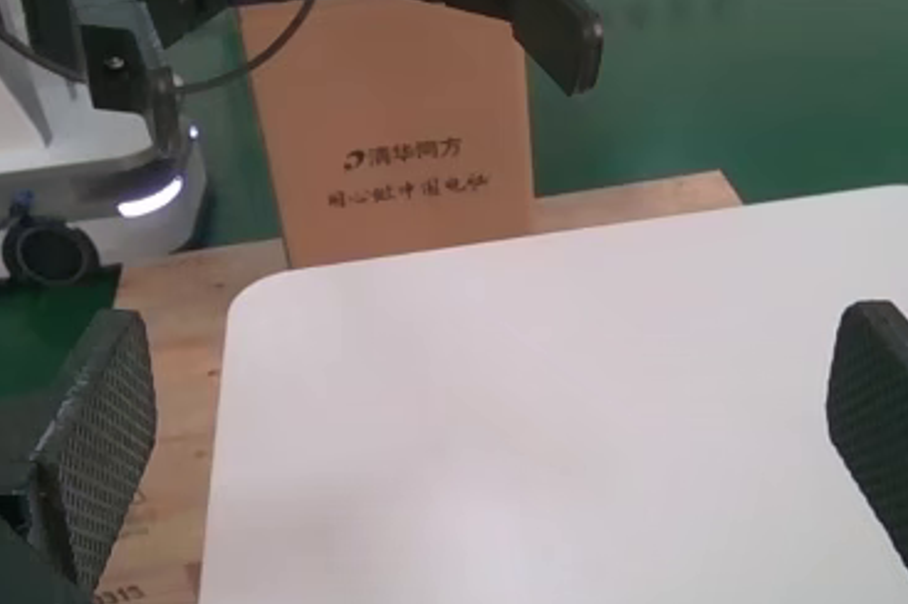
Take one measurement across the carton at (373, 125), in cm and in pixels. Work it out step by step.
Real size ≈ 37.0 cm
Opposite edges: (263, 141), (528, 103)
Size in the image = sqrt((528 - 263)^2 + (141 - 103)^2) = 268 px
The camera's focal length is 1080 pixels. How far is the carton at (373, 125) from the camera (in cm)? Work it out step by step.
Distance = focal length * real size / size in the image = 1080 * 37.0 / 268 = 149.1 cm
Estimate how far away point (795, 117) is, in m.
2.290
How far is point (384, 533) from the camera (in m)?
0.608
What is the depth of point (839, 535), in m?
0.593
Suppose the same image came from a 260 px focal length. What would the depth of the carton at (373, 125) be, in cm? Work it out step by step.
Distance = focal length * real size / size in the image = 260 * 37.0 / 268 = 35.9 cm
